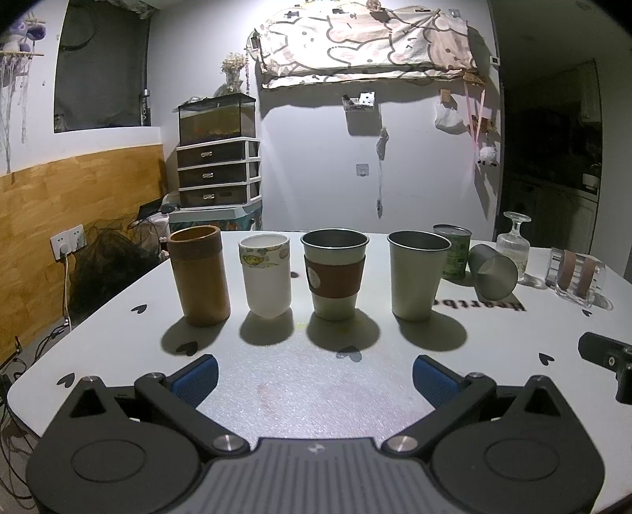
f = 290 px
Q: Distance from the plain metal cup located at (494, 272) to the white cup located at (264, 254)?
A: 354 mm.
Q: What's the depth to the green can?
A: 465 mm.
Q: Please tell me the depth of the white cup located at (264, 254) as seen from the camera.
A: 344 mm.
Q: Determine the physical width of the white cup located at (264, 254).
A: 59 mm.
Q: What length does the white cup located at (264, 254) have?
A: 112 mm.
